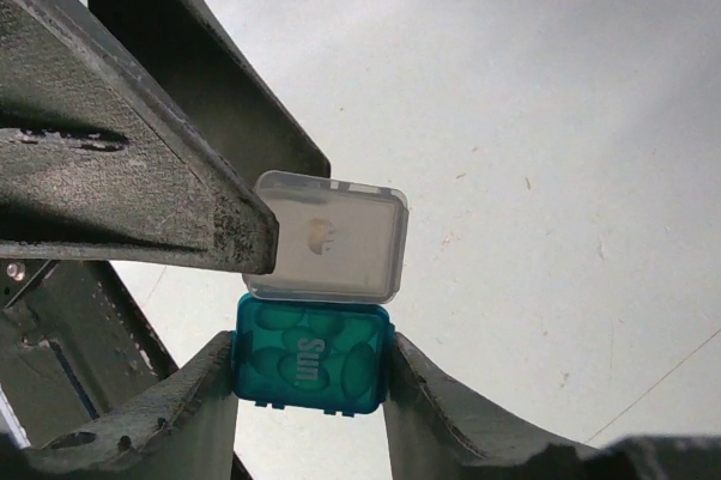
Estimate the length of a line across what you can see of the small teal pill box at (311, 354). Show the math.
Actual span ≈ 2.6 cm
Edges: (306, 406), (317, 302)
Span in pixels = √((317 - 306)² + (406 - 302)²) = 105 px
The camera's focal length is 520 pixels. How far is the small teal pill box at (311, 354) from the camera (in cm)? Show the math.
Depth = focal length · actual span / span in pixels = 520 · 2.6 / 105 = 12.9 cm
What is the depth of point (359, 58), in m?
0.332
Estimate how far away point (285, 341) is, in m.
0.128
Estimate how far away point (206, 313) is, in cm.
34.9
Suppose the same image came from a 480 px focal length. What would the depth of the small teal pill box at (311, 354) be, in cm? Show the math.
Depth = focal length · actual span / span in pixels = 480 · 2.6 / 105 = 11.9 cm
